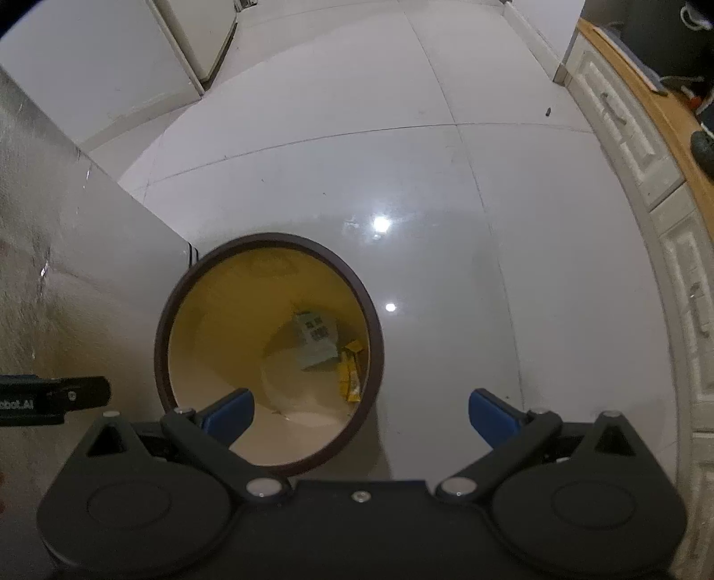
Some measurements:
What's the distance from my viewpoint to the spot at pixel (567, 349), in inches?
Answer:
about 21.1 inches
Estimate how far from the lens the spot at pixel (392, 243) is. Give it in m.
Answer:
about 0.611 meters
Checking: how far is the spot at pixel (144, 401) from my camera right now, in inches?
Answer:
about 16.5 inches
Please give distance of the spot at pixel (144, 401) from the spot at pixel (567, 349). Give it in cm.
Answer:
about 73.2 centimeters
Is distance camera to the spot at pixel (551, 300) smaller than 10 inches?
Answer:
no
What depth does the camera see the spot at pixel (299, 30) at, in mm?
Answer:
about 843 millimeters
